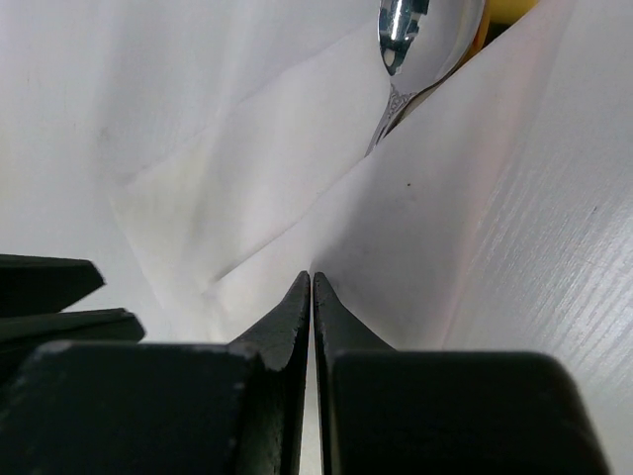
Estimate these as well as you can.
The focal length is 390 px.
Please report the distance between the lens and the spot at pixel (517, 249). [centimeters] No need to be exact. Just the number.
12
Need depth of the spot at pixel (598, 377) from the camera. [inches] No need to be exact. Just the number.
5
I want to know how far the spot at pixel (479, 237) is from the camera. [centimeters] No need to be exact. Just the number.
13
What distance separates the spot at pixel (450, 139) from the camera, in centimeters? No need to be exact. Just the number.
13
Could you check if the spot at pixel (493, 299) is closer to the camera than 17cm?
yes
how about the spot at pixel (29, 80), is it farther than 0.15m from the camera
yes
